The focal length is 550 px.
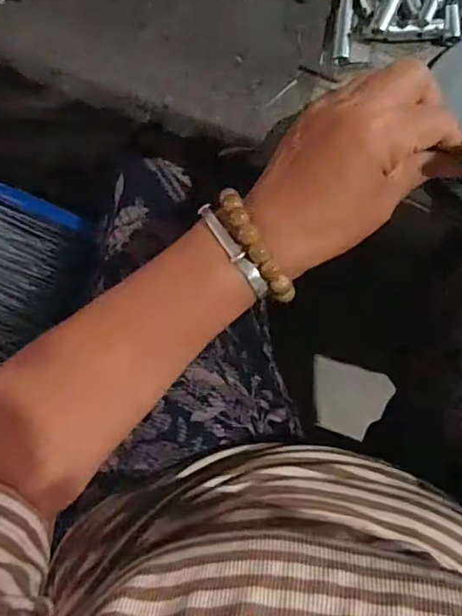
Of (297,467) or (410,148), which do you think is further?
(297,467)

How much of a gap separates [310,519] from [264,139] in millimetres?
249

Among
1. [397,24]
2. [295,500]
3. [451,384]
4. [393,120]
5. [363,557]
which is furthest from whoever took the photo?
[451,384]

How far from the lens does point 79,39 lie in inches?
13.95

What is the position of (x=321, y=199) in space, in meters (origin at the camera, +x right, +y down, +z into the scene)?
(0.048, -0.058, 0.284)

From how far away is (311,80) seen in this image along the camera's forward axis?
34.2 centimetres

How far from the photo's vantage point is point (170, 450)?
1.482 feet

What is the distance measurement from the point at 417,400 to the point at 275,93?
11.77 inches

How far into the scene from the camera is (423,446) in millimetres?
485

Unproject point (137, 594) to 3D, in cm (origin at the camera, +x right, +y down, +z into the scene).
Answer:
(-4.3, 13.2, 27.3)

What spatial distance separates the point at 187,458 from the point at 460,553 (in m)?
0.21

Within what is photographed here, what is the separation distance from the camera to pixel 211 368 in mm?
460

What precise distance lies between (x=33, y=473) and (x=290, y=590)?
5.59 inches

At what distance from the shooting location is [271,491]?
1.321ft

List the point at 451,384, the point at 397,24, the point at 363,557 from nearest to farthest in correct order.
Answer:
the point at 363,557, the point at 397,24, the point at 451,384

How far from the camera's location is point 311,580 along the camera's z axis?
28.2 centimetres

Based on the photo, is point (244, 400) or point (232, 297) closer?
point (232, 297)

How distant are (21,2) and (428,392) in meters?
0.43

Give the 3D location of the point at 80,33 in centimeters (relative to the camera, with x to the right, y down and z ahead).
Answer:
(-10.0, -18.3, 35.4)

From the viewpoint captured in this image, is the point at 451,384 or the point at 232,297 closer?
the point at 232,297

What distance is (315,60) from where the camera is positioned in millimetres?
347

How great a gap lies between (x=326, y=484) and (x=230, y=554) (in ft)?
0.42

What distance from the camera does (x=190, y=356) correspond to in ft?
1.04
